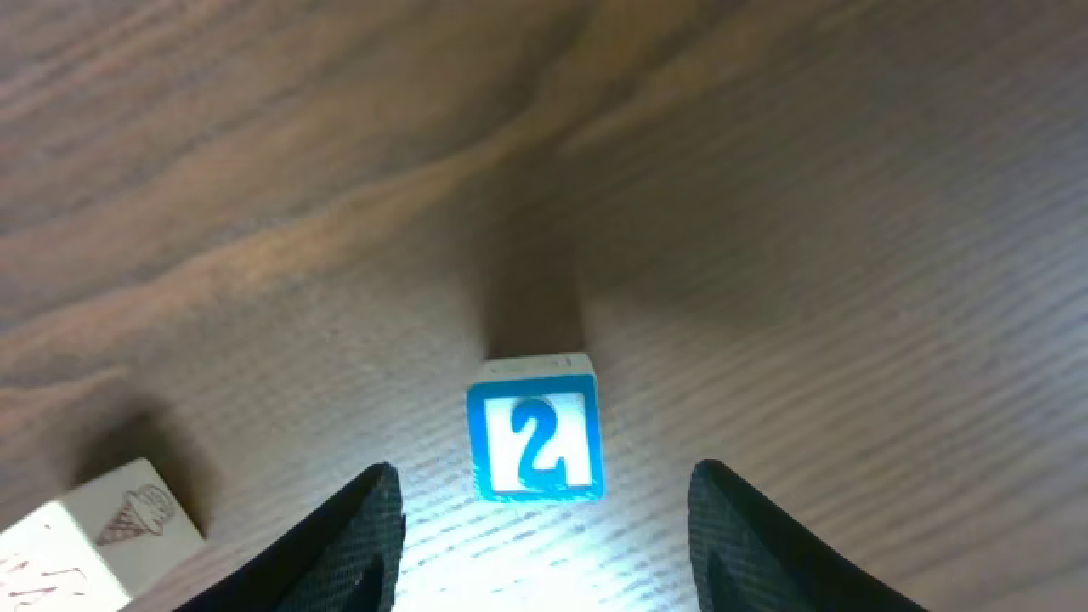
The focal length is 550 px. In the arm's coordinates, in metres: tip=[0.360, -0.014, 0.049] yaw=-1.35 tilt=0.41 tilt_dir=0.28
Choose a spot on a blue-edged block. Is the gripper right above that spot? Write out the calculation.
Blue-edged block: at (534, 413)
Spot straight below the gripper: (541, 456)
Offset right in the picture: about -0.002 m
Offset up in the picture: about 0.011 m
Picture right, in the arm's axes = (cos(yaw), sin(yaw)) = (cos(-1.35), sin(-1.35)) = (0.219, -0.976)
Picture up, in the arm's axes = (-sin(yaw), cos(yaw)) = (0.976, 0.219)
Move = offset right * picture right + offset up * picture up = -0.002 * (0.219, -0.976) + 0.011 * (0.976, 0.219) = (0.010, 0.004) m
Goal = tip + move = (0.360, -0.014) + (0.010, 0.004) = (0.370, -0.010) m
Length of the move = sqrt(0.010^2 + 0.004^2) = 0.011 m
Lined up (within 0.02 m)? 0.011 < 0.02, so yes
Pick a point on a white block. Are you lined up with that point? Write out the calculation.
White block: at (99, 543)
Spot straight below the gripper: (541, 456)
Offset right in the picture: about -0.106 m
Offset up in the picture: about -0.023 m
Picture right, in the arm's axes = (cos(yaw), sin(yaw)) = (cos(-1.35), sin(-1.35)) = (0.219, -0.976)
Picture up, in the arm's axes = (-sin(yaw), cos(yaw)) = (0.976, 0.219)
Move = offset right * picture right + offset up * picture up = -0.106 * (0.219, -0.976) + (-0.023) * (0.976, 0.219) = (-0.046, 0.098) m
Goal = tip + move = (0.360, -0.014) + (-0.046, 0.098) = (0.314, 0.084) m
Length of the move = sqrt((-0.046)^2 + 0.098^2) = 0.108 m
Lined up (within 0.02 m)? 0.108 >= 0.02, so no
